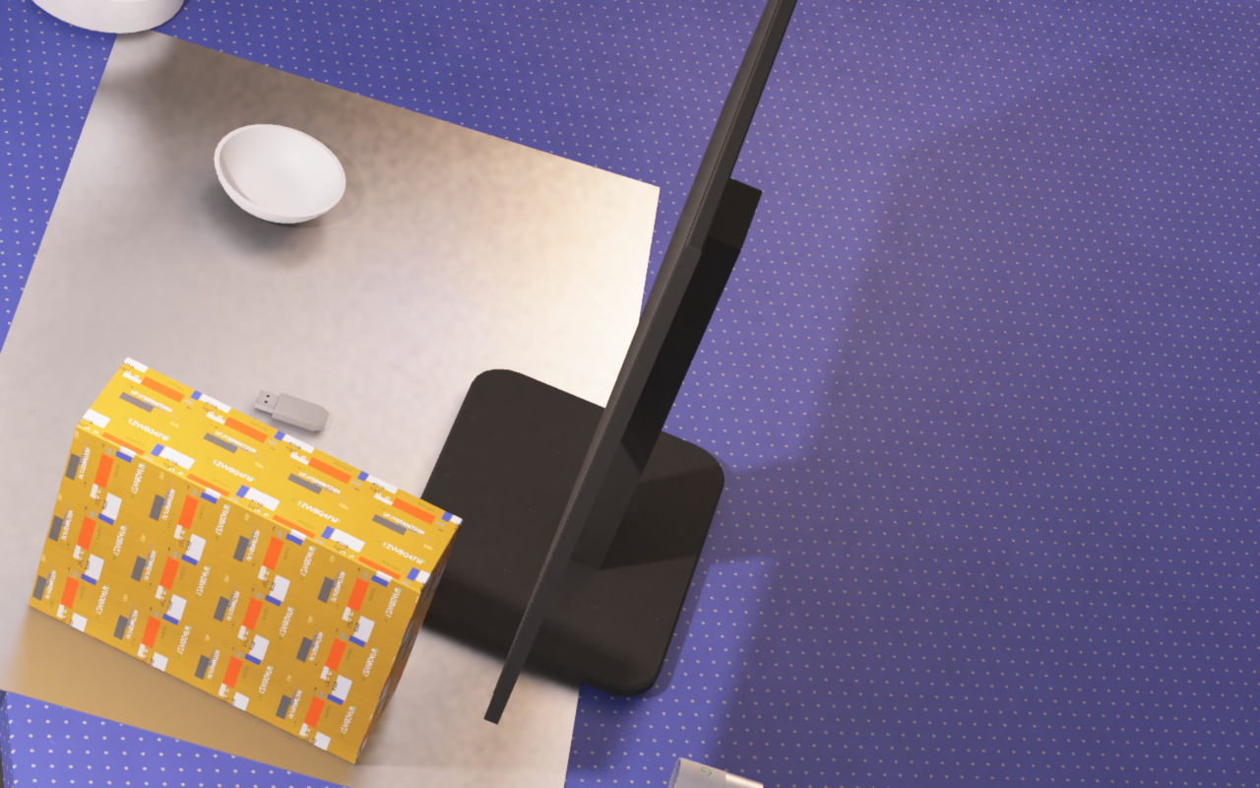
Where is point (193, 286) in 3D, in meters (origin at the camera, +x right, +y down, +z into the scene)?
(-0.272, -0.067, 2.092)

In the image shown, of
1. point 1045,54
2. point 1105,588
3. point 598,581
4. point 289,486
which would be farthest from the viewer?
point 1045,54

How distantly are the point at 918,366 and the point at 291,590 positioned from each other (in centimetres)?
59.7

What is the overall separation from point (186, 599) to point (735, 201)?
0.37m

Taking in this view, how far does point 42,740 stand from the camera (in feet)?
5.96

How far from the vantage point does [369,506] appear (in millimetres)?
1799

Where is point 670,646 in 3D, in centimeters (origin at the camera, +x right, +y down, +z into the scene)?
(2.4, 15.0, 200.2)

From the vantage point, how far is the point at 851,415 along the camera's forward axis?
2194 mm

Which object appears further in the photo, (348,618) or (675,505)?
(675,505)

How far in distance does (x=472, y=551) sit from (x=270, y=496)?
23.5cm

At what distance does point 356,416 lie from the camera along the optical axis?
205.6cm

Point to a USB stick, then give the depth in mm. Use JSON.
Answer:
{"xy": [293, 410], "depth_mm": 2033}

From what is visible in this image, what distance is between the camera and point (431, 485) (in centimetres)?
202.0

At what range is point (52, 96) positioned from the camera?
7.143ft

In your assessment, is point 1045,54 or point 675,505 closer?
point 675,505

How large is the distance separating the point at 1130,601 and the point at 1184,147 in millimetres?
491

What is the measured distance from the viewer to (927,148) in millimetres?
2417

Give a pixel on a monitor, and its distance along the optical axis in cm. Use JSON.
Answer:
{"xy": [547, 438], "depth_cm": 207.7}

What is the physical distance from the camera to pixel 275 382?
80.91 inches
